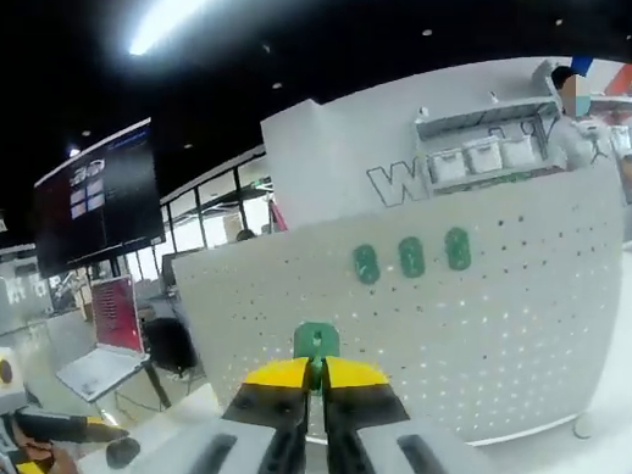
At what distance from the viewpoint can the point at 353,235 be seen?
28.7 centimetres

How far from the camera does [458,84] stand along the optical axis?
2155 mm

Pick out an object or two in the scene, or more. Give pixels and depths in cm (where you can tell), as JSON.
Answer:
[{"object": "hook", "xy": [316, 340]}, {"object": "pegboard", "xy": [492, 304], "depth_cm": 22.8}]

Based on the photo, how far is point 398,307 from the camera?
27.4cm

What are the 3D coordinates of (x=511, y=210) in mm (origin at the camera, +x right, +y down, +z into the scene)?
(203, -28, 210)

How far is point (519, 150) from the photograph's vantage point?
1.536 m

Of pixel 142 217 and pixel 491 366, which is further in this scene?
pixel 142 217

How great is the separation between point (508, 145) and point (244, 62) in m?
2.436

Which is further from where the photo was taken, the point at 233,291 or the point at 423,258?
the point at 233,291

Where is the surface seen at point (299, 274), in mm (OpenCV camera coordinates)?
(-21, 48, 323)

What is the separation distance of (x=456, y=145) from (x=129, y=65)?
3186 mm

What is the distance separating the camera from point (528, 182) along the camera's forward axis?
19.8cm

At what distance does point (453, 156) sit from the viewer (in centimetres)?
182.0

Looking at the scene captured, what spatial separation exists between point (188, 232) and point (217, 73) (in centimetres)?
376.9

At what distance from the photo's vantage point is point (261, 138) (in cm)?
365.3

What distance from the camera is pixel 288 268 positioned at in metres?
0.328

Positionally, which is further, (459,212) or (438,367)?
(438,367)

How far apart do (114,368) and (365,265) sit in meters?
0.749
